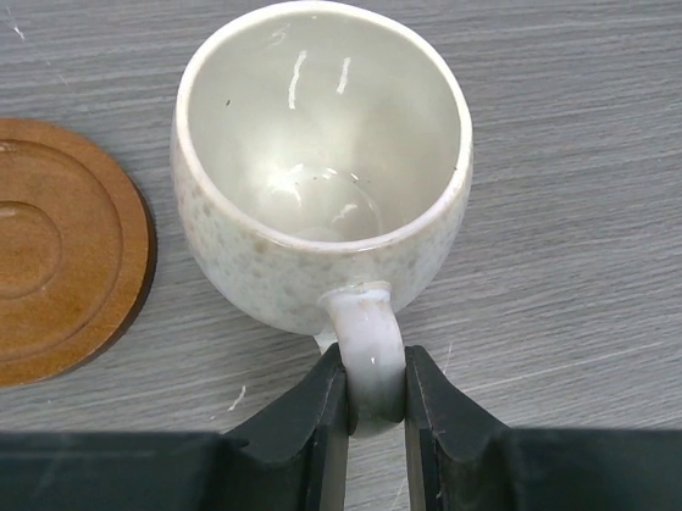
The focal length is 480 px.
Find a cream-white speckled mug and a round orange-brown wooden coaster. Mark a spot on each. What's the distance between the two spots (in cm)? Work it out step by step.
Cream-white speckled mug: at (321, 143), depth ≈ 17.6 cm
Round orange-brown wooden coaster: at (77, 234), depth ≈ 19.6 cm
Offset in the image plane ≈ 10.8 cm
Depth offset = 19.6 - 17.6 = 2.0 cm
Total distance = √(offset in the image plane² + depth offset²) = √(10.8² + 2.0²) = 11.0 cm
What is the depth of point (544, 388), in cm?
22.8
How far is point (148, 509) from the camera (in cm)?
3.4
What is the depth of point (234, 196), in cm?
16.5
